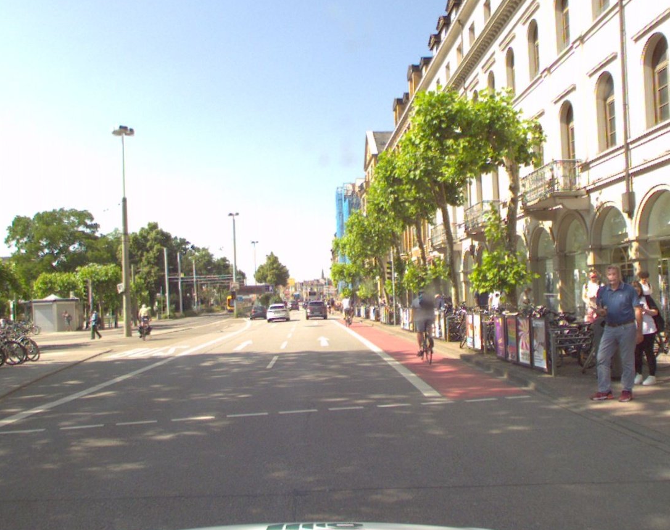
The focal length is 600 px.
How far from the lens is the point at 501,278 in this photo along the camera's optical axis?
16841mm

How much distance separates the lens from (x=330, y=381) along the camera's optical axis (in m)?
10.9

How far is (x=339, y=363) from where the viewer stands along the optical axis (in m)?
13.7

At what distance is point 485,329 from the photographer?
14.4 meters

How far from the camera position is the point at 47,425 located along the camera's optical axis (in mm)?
7412

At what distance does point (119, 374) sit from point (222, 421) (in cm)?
704

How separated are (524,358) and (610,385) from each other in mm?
2330

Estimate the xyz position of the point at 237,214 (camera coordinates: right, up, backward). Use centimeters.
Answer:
(-1215, 608, -7343)

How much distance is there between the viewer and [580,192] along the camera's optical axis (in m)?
19.0

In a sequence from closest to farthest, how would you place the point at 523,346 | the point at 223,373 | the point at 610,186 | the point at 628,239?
1. the point at 523,346
2. the point at 223,373
3. the point at 628,239
4. the point at 610,186

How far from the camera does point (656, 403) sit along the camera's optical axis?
796cm

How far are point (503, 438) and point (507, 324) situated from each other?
6457 mm

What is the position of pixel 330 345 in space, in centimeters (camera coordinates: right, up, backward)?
(-20, -263, -1952)

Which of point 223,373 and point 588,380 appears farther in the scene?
point 223,373

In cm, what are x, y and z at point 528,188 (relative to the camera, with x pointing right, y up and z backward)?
(663, 256, -2123)

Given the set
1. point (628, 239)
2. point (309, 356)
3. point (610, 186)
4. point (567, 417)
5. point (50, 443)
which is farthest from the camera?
point (610, 186)

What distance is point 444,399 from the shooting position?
8767mm

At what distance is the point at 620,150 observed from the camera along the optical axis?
1728 cm

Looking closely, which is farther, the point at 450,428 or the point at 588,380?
the point at 588,380

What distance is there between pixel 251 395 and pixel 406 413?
2865 millimetres

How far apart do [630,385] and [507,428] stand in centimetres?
273

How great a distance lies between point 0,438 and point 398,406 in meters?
4.99

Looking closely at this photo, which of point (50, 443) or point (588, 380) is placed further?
point (588, 380)
